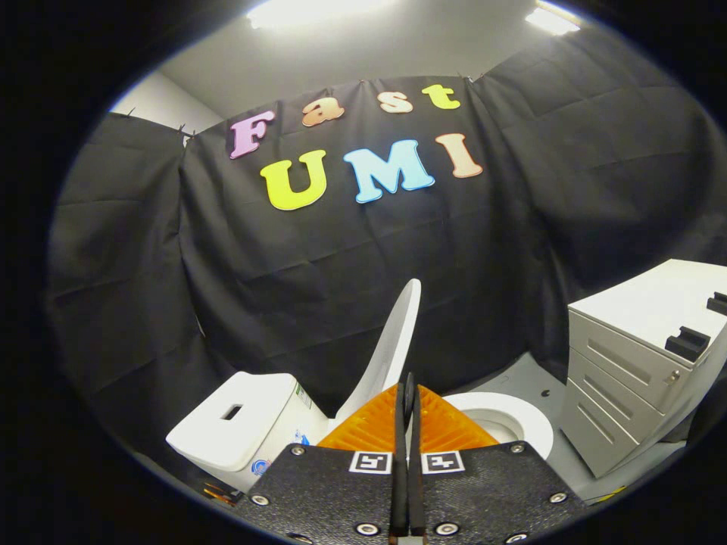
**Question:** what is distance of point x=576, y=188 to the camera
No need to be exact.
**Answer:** Around 686 mm.

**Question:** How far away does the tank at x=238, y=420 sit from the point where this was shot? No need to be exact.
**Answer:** Somewhere near 327 mm.

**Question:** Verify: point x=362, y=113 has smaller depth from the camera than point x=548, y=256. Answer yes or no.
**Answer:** no

